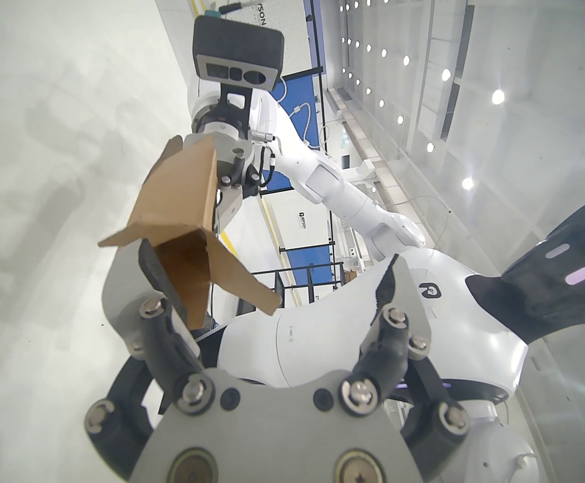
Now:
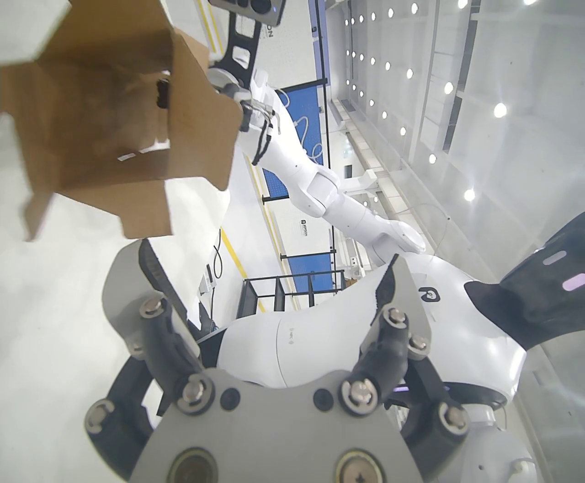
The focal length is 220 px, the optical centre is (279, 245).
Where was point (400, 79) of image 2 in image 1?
[396, 67]
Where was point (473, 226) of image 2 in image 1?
[472, 215]
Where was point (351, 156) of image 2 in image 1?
[348, 146]
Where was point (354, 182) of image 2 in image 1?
[352, 172]
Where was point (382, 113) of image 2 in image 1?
[379, 102]
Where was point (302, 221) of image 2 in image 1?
[300, 214]
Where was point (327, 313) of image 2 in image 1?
[327, 310]
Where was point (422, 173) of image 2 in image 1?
[420, 162]
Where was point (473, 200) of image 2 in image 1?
[471, 188]
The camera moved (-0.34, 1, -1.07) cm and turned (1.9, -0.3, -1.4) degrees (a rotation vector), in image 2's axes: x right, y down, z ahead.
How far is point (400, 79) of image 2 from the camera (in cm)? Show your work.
In image 1: (396, 67)
Lens distortion: too large to triangulate
Depth ≈ 463.8 cm
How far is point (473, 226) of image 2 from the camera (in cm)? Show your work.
In image 1: (472, 215)
Lens distortion: too large to triangulate
Depth ≈ 365.8 cm
